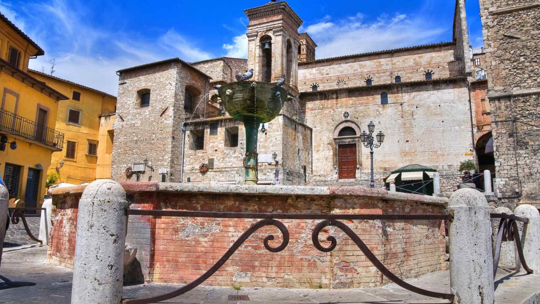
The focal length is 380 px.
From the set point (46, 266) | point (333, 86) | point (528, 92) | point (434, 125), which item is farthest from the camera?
point (333, 86)

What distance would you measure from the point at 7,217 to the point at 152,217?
60.6 inches

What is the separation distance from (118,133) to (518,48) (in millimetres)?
24612

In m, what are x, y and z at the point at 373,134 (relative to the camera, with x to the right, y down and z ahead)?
(6.76, -1.11, 25.05)

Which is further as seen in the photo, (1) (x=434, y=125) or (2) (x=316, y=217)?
(1) (x=434, y=125)

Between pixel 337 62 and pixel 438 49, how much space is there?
7117mm

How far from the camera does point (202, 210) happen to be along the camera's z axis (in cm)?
493

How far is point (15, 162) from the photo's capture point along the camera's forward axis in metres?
18.3

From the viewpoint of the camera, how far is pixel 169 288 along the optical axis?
445cm

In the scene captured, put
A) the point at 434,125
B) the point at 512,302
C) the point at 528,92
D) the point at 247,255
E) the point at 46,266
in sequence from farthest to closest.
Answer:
the point at 434,125
the point at 528,92
the point at 46,266
the point at 247,255
the point at 512,302

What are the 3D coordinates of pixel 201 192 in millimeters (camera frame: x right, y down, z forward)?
(-875, 514, 4883)

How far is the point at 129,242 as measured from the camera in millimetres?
4840

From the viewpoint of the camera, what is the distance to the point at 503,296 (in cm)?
408

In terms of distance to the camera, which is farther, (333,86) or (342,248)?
(333,86)

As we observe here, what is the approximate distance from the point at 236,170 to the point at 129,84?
11045mm

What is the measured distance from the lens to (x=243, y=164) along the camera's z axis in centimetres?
2280

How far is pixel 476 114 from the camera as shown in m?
24.2

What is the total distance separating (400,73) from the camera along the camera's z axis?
27.8 m

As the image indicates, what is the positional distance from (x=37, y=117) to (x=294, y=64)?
16.2 m

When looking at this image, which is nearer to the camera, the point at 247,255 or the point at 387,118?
the point at 247,255

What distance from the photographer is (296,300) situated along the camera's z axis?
3986 mm

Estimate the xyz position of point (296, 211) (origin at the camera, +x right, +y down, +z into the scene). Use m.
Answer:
(0.34, 0.76, 4.93)

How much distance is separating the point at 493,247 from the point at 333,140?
20.1 metres
